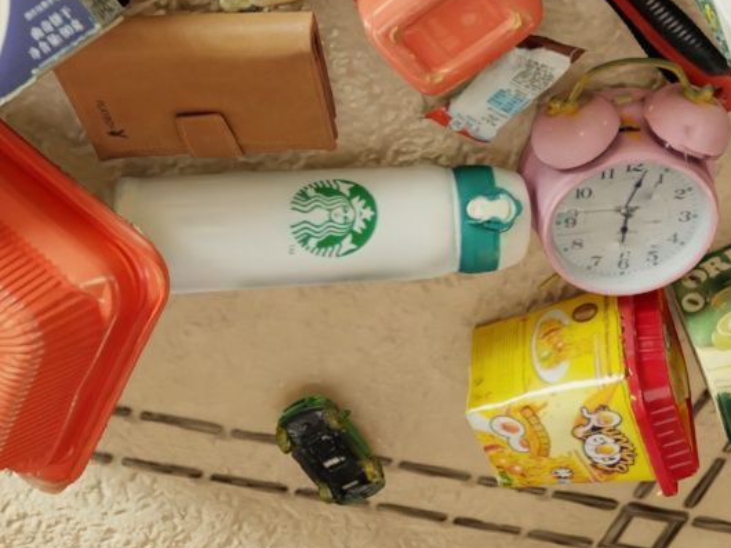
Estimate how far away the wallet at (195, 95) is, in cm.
64.8
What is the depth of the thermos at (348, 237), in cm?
70.4
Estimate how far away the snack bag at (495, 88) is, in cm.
68.5
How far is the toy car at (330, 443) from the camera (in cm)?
81.6
